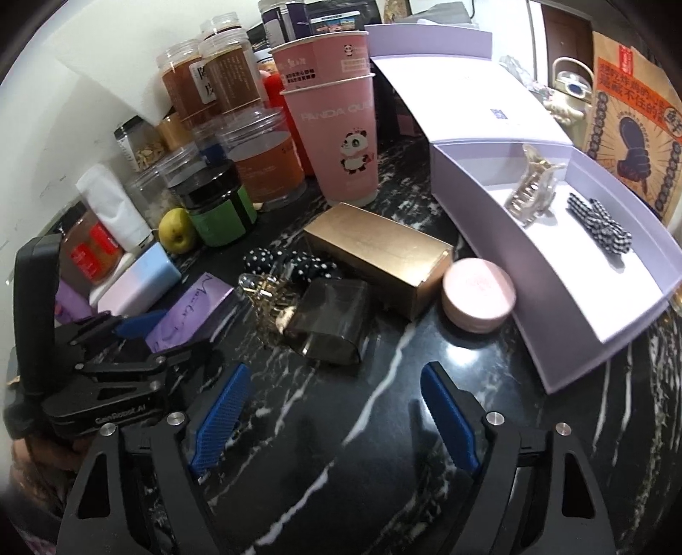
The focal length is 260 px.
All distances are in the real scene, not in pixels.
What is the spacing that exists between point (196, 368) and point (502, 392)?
21.4 cm

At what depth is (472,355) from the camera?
0.143 meters

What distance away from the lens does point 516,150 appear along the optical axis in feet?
0.684

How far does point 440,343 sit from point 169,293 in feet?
0.868

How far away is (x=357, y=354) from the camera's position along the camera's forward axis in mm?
144

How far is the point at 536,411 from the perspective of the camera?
10.8 cm

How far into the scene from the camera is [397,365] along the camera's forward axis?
0.496ft

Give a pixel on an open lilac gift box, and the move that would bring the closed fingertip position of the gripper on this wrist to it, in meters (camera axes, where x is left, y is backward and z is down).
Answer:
(554, 342), offset (-0.120, 0.023, -0.009)

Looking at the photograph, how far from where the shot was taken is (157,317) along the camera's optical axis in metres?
0.195

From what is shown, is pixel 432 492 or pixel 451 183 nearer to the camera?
pixel 432 492

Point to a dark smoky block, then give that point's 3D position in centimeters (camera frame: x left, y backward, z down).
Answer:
(328, 325), at (0.4, -13.9, 1.8)

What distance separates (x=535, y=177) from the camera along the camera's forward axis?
178mm

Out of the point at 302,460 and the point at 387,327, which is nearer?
the point at 302,460

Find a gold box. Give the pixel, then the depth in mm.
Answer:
[380,256], 158 mm

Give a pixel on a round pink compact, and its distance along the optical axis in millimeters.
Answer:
(478, 295), 144 millimeters

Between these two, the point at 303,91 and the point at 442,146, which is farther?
the point at 442,146

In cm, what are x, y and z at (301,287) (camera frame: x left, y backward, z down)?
(2.4, -18.5, -0.3)

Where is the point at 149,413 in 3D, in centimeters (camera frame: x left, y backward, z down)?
(10.5, -10.9, 6.9)

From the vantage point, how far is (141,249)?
0.924 ft

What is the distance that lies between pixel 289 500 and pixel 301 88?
283 millimetres

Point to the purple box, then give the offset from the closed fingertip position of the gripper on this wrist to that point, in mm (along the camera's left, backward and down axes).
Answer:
(192,312), offset (120, -65, -20)

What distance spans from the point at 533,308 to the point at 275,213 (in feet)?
0.890

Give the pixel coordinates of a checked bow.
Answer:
[601,226]
